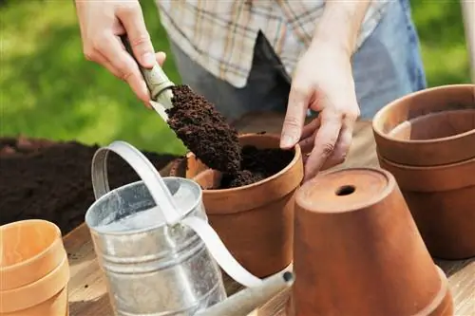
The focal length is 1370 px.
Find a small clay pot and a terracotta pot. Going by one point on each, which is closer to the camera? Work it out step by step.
Small clay pot: at (251, 210), depth ≈ 157.7 cm
Terracotta pot: at (362, 250), depth ≈ 140.5 cm
Depths: 140.5 < 157.7
Answer: terracotta pot
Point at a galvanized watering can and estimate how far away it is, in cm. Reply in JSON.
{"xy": [165, 246], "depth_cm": 141.3}
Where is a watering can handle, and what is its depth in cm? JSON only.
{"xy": [154, 189], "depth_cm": 137.5}
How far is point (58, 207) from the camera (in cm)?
213.2
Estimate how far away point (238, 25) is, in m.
2.076
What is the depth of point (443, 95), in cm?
164.1
